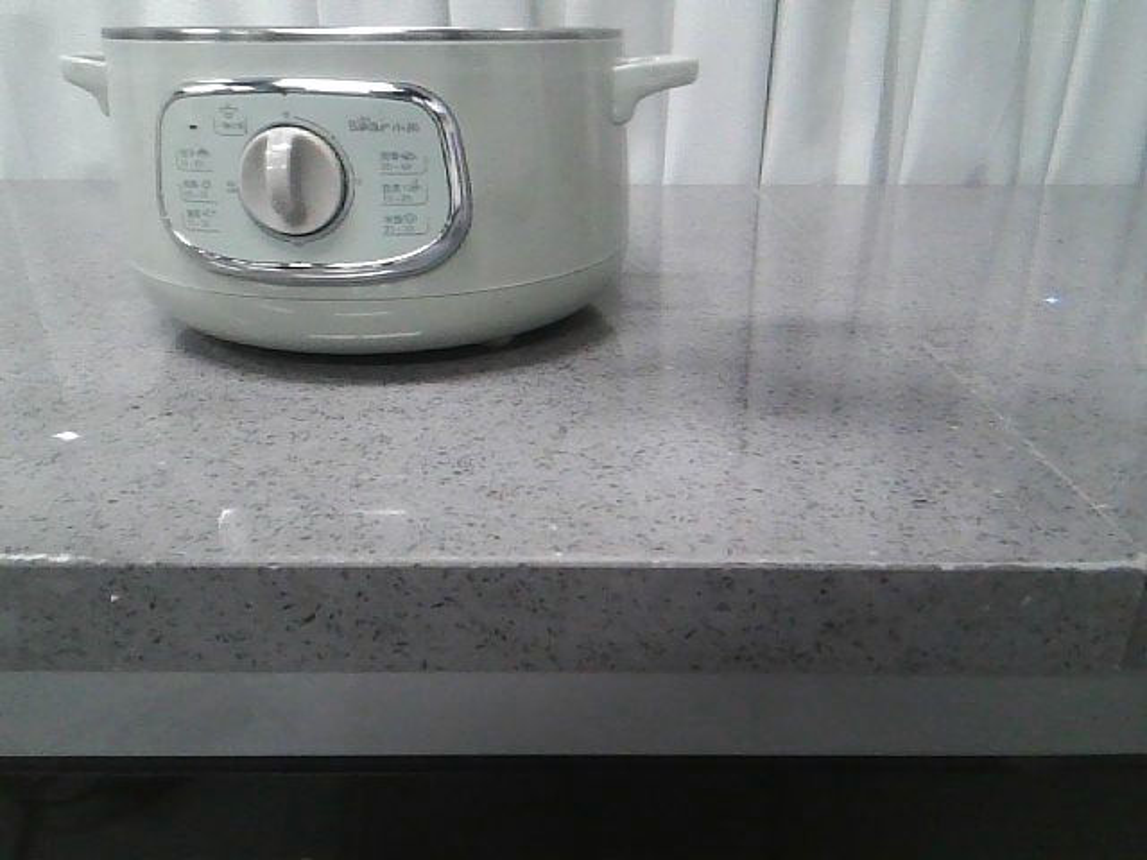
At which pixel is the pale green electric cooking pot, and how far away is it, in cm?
(336, 190), 32.5 cm
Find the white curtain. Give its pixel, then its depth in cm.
(778, 92), 80.2 cm
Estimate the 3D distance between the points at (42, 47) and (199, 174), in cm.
61.4
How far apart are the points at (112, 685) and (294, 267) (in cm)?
16.0
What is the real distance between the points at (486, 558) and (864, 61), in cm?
73.2
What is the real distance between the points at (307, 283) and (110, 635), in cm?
15.1
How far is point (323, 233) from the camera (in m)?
0.331
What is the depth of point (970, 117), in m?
0.803
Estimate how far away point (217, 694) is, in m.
0.292
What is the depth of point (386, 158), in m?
0.327
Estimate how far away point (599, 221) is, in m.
0.397
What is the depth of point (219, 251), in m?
0.341
